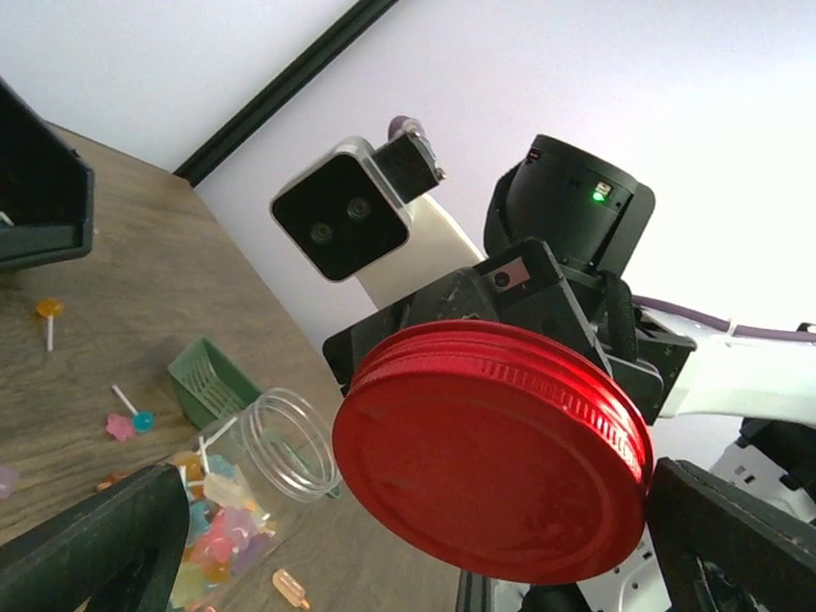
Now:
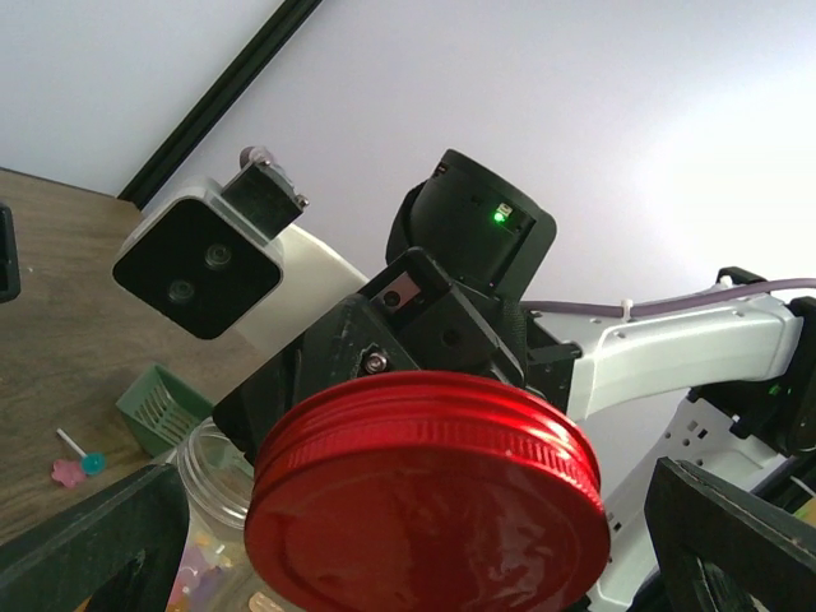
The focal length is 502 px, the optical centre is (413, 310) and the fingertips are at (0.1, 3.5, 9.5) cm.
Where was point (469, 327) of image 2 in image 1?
[569, 319]
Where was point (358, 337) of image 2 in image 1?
[463, 304]
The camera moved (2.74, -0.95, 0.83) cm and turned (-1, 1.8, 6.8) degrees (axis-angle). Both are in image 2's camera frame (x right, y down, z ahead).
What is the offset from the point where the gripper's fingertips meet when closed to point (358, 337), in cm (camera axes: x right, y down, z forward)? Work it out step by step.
In image 1: (463, 304)
Lens distortion: small
With the camera's turn undone = (463, 304) rotated by (1, -1.8, -6.8) degrees = (446, 290)
Disparity in x = 446 − 358 = 88 px
Pixels from centre = 446 − 413 = 33 px
Depth = (focal length × move right − pixels from centre × move ahead) / disparity = (502 × 2.74 − 33 × 0.83) / 88 = (1375.48 − 27.39) / 88 = 1348.09 / 88 = 15.3 cm
Right of the camera = (x − centre x) × depth / focal length = (358 − 413) × 15.3 / 502 = -1.7 cm
Down from the camera = (y − centre y) × depth / focal length = (337 − 310) × 15.3 / 502 = 0.8 cm
From the fingertips = (right, down, depth) − fingertips = (-1.7, 0.8, 15.3) − (0.1, 3.5, 9.5) = (-1.8, -2.7, 5.8) cm
Would the fingertips close on that exact spot? no
